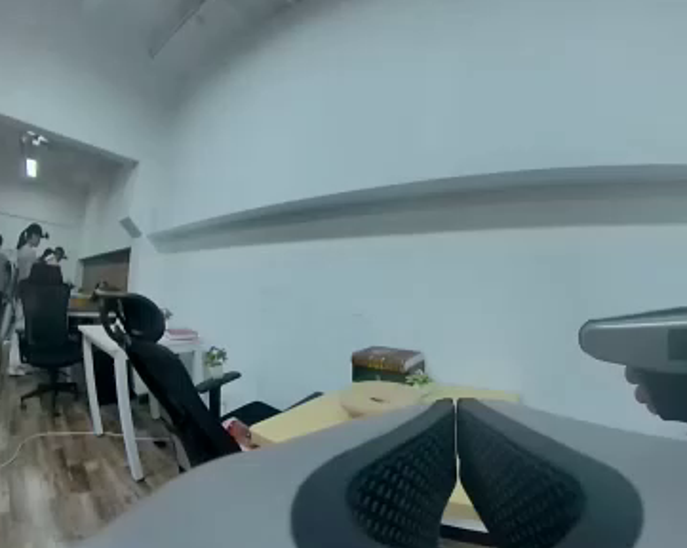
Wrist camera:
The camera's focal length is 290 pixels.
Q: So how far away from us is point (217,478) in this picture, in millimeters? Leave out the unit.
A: 69
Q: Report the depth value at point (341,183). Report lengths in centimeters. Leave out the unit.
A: 118.0
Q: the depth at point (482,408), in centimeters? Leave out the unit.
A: 9.0
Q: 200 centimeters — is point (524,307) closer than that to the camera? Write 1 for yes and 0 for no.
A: 1
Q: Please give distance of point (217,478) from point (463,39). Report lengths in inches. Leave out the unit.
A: 55.3
